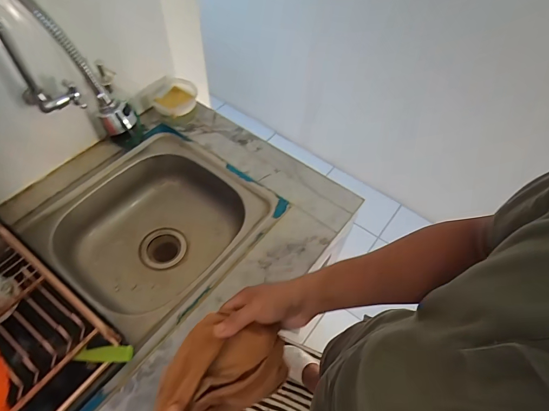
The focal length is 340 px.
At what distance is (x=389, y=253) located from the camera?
1.424ft

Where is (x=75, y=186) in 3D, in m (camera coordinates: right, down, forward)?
(-0.439, -0.041, 0.738)

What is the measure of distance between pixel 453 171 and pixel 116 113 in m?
0.772

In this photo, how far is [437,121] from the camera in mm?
762

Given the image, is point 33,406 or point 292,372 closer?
point 33,406

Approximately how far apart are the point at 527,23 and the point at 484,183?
15.60 inches

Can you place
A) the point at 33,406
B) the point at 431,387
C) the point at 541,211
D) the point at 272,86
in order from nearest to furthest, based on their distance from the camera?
1. the point at 431,387
2. the point at 541,211
3. the point at 33,406
4. the point at 272,86

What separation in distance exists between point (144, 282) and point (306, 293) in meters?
0.460

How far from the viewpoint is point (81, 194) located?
73.8 cm

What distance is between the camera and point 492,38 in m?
0.597

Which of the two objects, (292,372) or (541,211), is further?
(292,372)

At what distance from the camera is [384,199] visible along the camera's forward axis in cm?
159.4

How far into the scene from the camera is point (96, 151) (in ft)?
2.550

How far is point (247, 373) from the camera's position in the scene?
0.394m

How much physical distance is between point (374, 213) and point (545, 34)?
1059mm

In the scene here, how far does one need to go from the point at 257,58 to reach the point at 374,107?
286 millimetres

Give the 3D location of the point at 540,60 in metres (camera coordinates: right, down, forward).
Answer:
(0.482, -0.261, 0.657)

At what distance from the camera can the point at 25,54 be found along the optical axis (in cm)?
58.7

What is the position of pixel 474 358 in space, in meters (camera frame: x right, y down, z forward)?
(0.135, 0.104, 0.229)

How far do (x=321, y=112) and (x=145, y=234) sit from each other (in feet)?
1.626

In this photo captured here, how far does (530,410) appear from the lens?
0.178 m

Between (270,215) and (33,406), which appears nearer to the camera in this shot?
(33,406)

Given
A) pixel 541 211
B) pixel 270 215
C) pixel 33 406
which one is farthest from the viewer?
pixel 270 215
